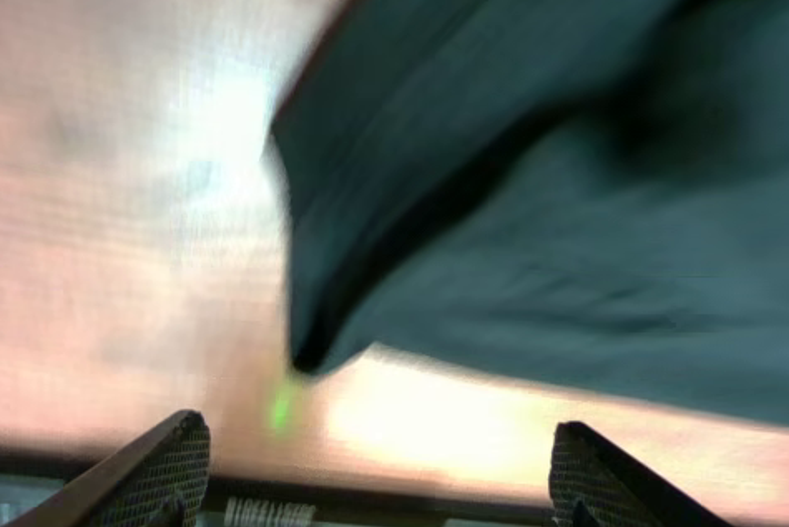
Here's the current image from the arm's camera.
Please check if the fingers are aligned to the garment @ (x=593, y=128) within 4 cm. no
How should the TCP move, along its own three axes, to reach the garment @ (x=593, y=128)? right: 5.4 cm, then up: 3.9 cm, then forward: 6.7 cm
